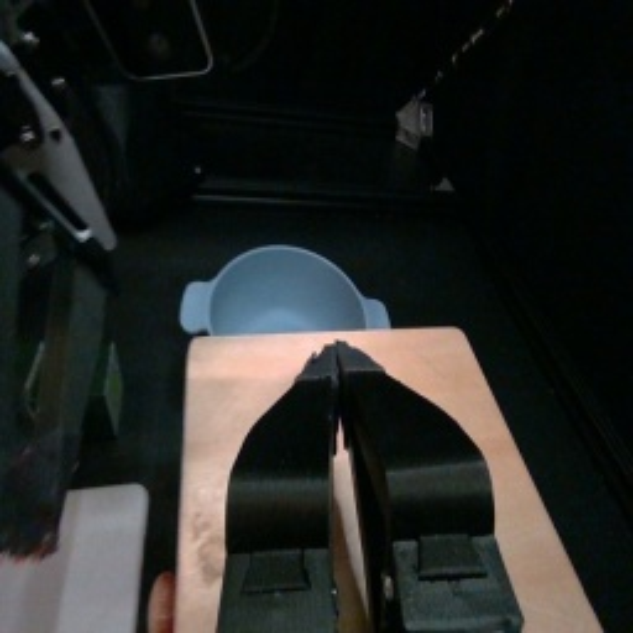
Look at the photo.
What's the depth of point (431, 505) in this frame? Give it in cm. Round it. about 7 centimeters
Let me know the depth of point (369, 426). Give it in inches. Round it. about 3 inches
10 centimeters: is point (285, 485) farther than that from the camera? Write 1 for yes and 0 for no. 0
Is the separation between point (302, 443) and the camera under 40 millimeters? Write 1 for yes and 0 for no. 0
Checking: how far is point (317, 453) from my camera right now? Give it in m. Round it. about 0.08 meters
